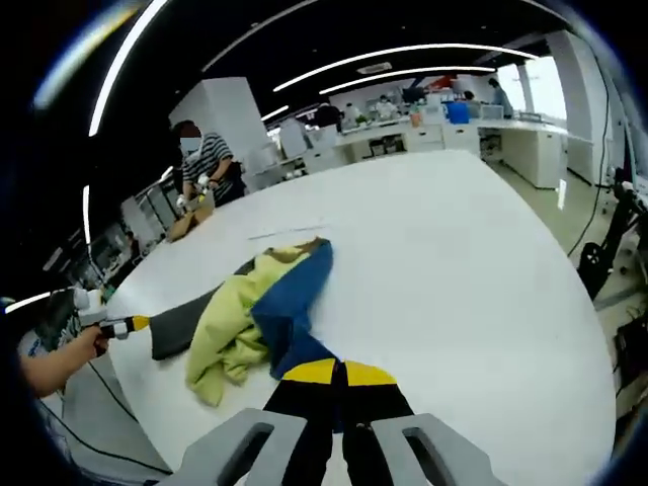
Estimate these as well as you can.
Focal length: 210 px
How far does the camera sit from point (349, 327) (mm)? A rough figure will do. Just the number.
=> 255
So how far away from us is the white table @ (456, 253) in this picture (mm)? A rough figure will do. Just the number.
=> 292
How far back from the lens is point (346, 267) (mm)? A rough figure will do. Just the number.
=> 352
